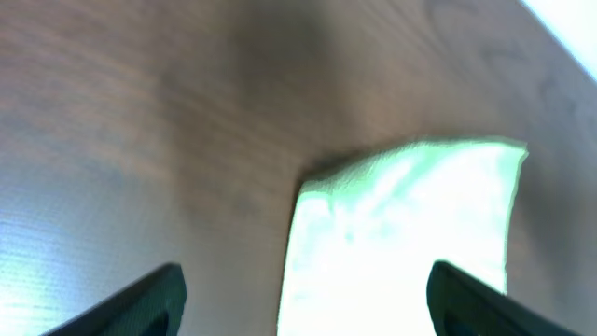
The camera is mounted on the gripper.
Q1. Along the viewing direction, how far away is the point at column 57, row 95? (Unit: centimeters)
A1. 16.2

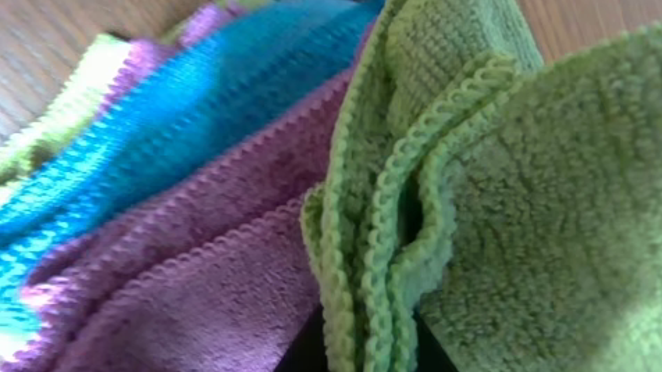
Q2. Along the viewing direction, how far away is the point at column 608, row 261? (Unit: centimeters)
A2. 9.1

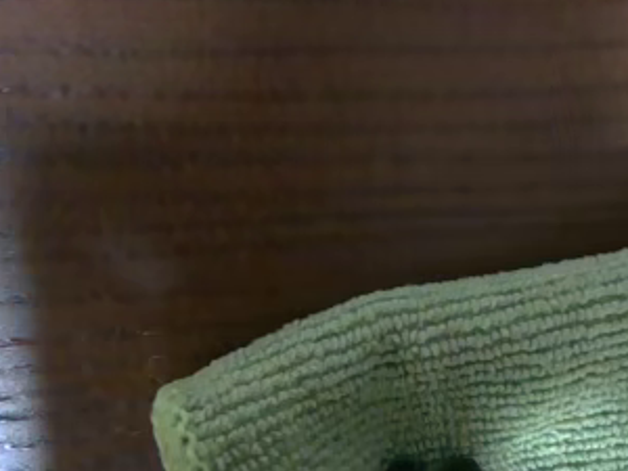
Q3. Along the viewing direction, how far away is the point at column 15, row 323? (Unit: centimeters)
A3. 8.9

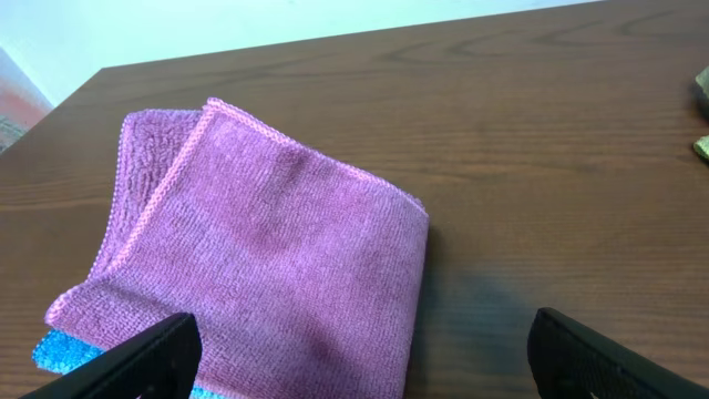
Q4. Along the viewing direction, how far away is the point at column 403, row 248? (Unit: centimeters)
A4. 18.1

